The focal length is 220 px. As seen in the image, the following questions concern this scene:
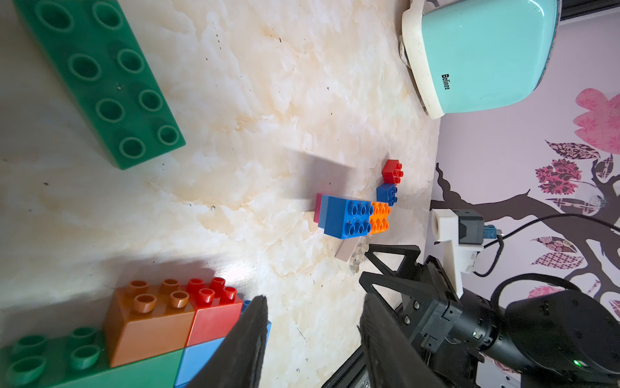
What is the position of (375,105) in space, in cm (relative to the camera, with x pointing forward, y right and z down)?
(32.5, 9.6, -11.3)

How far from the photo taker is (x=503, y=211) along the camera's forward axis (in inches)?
24.36

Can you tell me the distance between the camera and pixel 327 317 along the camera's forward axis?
0.924ft

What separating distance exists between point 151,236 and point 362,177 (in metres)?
0.257

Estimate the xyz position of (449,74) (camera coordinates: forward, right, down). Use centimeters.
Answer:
(39.2, 24.9, -18.9)

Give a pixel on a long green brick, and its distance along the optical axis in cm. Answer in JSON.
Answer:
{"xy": [100, 77], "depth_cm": 9.0}

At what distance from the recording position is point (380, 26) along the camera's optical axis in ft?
1.023

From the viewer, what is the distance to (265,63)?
0.566ft

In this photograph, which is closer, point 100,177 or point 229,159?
point 100,177

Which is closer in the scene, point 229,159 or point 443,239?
point 229,159

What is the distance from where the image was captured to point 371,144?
0.326 m

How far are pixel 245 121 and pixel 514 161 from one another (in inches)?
29.94

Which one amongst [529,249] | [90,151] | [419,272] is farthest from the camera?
[529,249]

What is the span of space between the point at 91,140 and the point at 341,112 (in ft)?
0.718

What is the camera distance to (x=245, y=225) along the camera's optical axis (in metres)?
0.174

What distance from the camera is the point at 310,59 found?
0.689 ft

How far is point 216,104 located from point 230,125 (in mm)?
16

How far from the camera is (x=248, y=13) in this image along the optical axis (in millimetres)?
157
